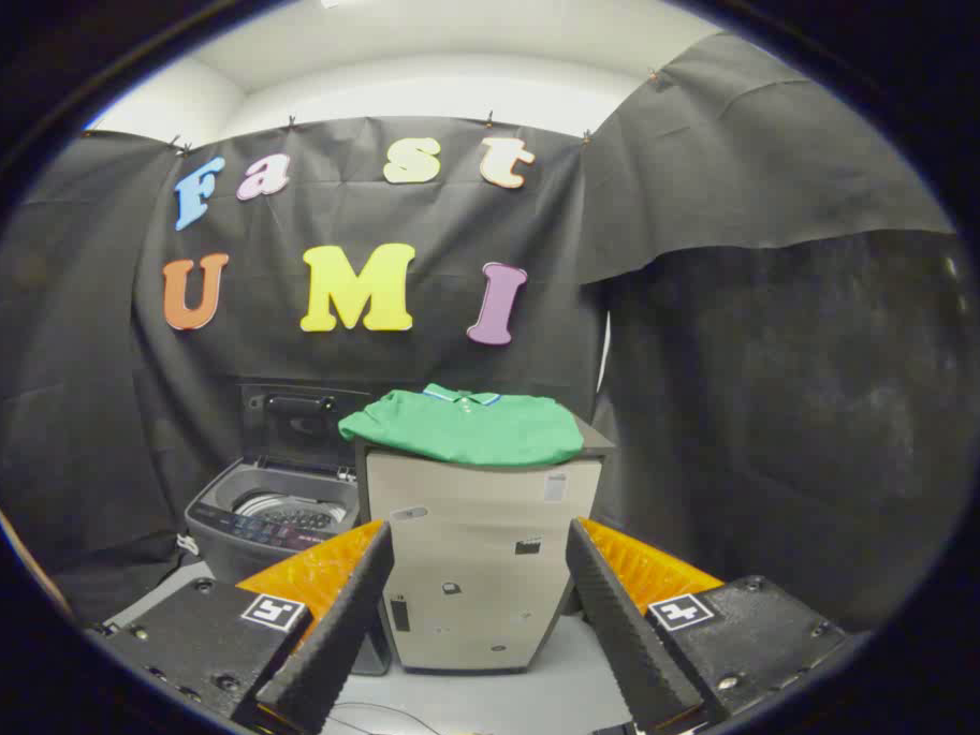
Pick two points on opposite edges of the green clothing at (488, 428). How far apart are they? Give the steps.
Physical size ≈ 34.6 cm
Edges: (356, 413), (582, 440)
Size in the image = √((582 − 356)² + (440 − 413)²) = 228 px
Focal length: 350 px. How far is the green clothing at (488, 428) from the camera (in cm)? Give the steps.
Depth = focal length × physical size ÷ size in the image = 350 × 34.6 ÷ 228 = 53.1 cm
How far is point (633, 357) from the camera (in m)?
0.90
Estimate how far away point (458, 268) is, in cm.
100.1
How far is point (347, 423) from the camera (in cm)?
47.2
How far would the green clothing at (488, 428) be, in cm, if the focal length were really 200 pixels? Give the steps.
Depth = focal length × physical size ÷ size in the image = 200 × 34.6 ÷ 228 = 30.4 cm
